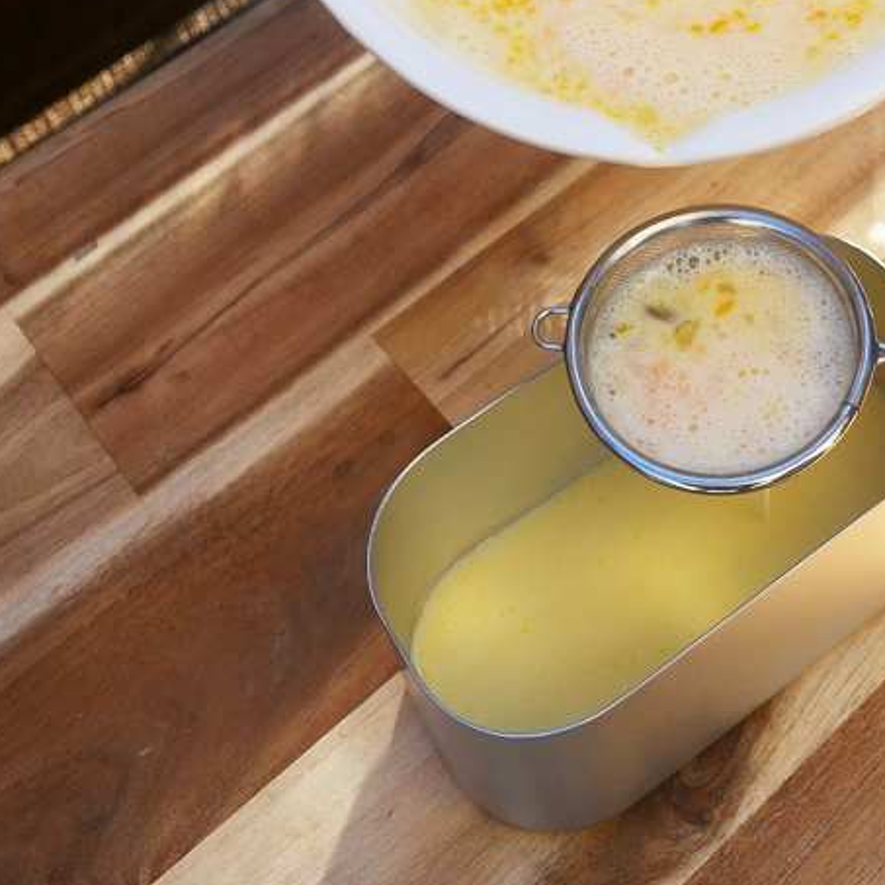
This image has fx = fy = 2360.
Measured side to side, is the strainer metal rim larger than 20 cm? Write 1 for yes and 0 for no.
0
Along the viewing direction, how far away is the aluminum mess tin seen at (x=751, y=632)? (in cm) Roughly is fine. Tell me briefly.
About 55 cm.
What depth does the camera see the fine mesh strainer at? (in cm) Roughly is fine. Answer in a sentence.
Its depth is about 62 cm.
